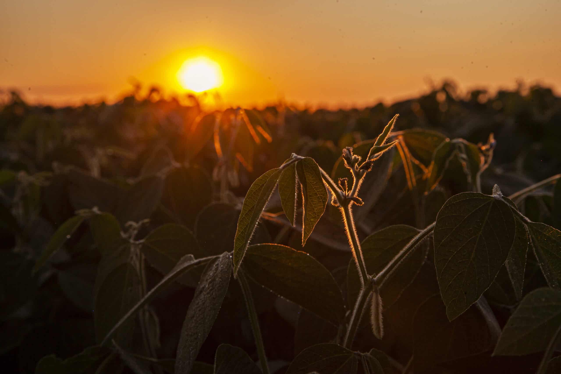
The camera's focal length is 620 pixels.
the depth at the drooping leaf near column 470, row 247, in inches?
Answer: 13.0 in.
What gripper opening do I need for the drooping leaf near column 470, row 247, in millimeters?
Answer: 40 mm.
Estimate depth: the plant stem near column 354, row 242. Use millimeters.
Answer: 355 mm.
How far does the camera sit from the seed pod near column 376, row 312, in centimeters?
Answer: 35.8 cm.
